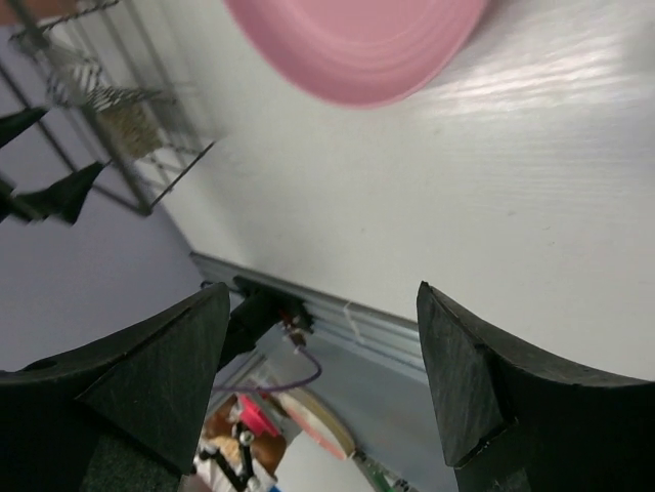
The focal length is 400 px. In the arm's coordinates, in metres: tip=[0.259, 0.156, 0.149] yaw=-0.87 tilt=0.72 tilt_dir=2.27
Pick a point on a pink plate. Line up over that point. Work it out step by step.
Pink plate: at (362, 53)
Where the gripper would land: (501, 125)
Error right in the picture ≈ -0.093 m
Error up in the picture ≈ 0.013 m
Picture right, in the arm's axes = (cos(yaw), sin(yaw)) = (cos(-0.87), sin(-0.87)) = (0.645, -0.764)
Picture up, in the arm's axes = (-sin(yaw), cos(yaw)) = (0.764, 0.645)
Move = error right × picture right + error up × picture up = -0.093 × (0.645, -0.764) + 0.013 × (0.764, 0.645) = (-0.050, 0.079) m
Goal = tip + move = (0.259, 0.156) + (-0.050, 0.079) = (0.209, 0.235) m
Length of the move = √((-0.050)² + 0.079²) = 0.093 m
Lined up to begin with (within 0.02 m)? 0.093 ≥ 0.02, so no
